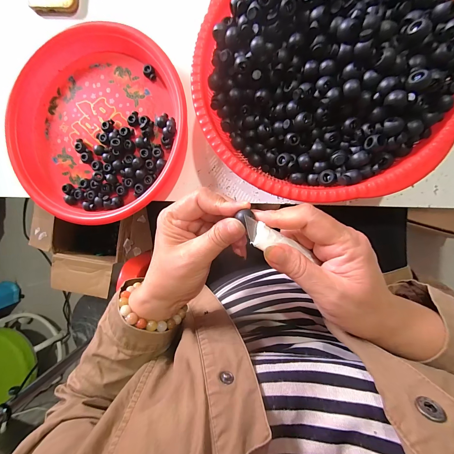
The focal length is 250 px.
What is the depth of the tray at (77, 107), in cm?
33.1
